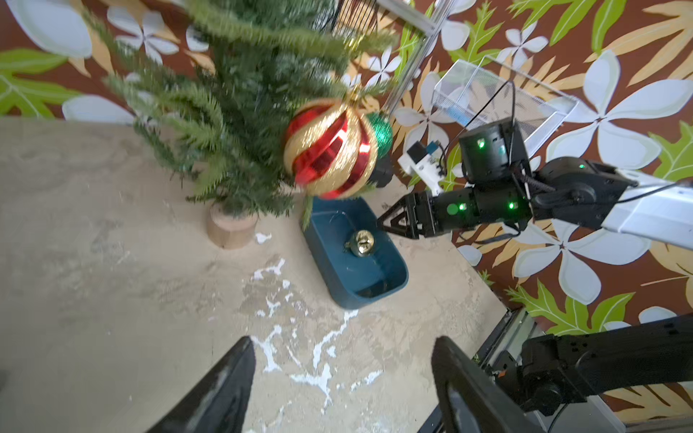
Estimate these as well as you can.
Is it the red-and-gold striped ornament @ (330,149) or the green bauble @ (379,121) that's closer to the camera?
The red-and-gold striped ornament.
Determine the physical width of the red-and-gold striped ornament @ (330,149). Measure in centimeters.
7.0 centimeters.
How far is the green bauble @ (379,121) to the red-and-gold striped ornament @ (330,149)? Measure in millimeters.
159 millimeters.
